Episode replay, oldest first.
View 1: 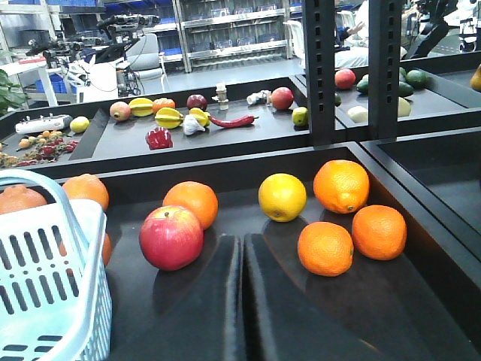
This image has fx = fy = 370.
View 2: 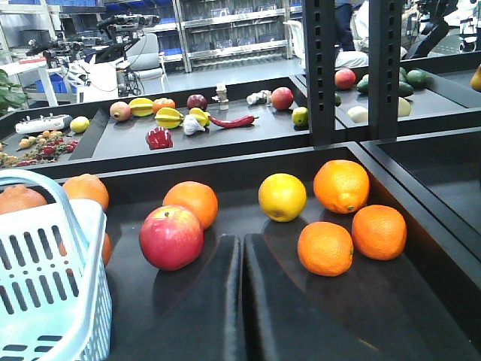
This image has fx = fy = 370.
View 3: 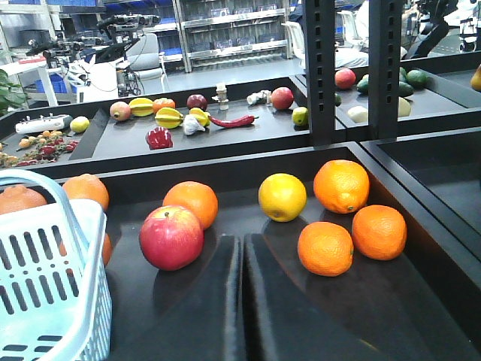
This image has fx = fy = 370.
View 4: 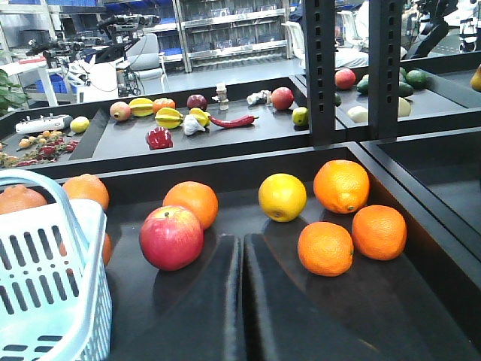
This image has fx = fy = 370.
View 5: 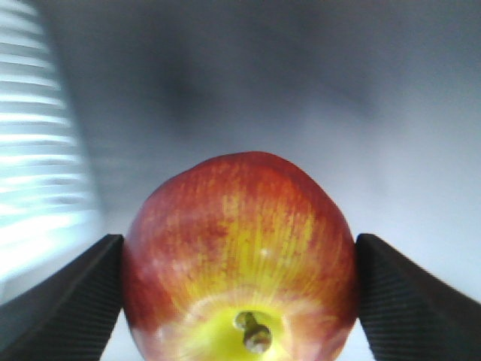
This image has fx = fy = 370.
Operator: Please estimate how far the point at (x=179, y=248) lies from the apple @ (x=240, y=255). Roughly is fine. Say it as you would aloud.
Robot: Sixteen millimetres
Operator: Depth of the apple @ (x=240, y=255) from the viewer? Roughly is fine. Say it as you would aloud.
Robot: Ninety-three millimetres
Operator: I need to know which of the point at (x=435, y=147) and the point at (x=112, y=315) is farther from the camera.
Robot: The point at (x=435, y=147)
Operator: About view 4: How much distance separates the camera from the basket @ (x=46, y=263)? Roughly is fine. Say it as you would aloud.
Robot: Four hundred eighty-four millimetres
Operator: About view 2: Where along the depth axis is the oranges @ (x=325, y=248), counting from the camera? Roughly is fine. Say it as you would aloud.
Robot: Four hundred eighty millimetres
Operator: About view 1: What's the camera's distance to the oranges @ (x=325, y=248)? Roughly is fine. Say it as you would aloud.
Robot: Four hundred eighty millimetres
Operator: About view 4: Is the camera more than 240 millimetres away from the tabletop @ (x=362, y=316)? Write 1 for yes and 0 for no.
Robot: 1
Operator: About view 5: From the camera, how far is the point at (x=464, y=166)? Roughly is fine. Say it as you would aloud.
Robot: Two hundred five millimetres
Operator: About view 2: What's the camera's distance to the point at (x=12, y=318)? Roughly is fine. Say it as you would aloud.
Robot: Four hundred ninety-three millimetres
